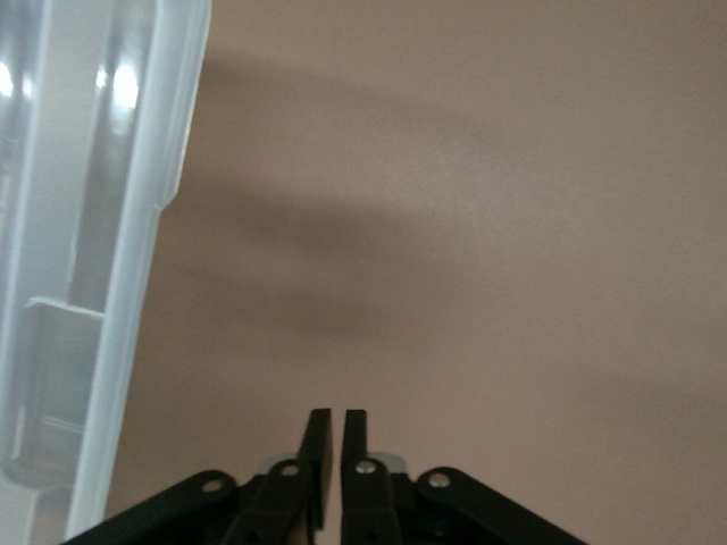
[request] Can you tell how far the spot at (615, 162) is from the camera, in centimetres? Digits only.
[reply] 32.3
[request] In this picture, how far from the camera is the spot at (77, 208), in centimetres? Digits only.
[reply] 18.2
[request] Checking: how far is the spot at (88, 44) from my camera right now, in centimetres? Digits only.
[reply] 17.2
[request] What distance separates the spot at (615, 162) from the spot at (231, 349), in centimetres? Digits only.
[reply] 33.1
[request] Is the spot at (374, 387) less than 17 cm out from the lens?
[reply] No
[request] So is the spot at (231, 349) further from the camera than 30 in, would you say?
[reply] No
